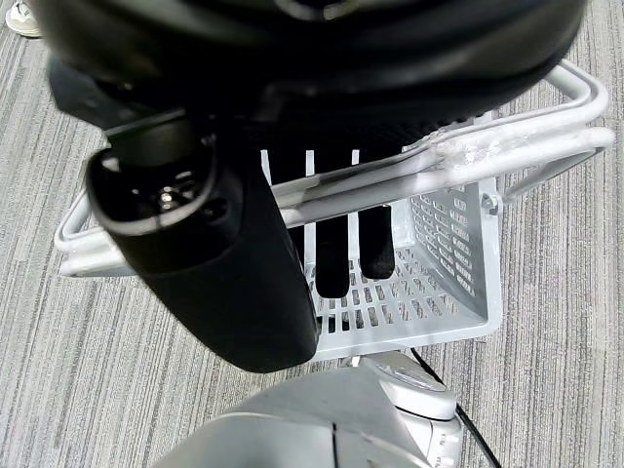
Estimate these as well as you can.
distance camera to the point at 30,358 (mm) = 749
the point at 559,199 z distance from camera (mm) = 619
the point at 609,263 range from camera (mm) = 583
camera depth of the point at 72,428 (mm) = 694
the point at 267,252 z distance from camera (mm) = 70
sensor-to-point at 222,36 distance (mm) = 43
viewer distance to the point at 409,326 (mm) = 291
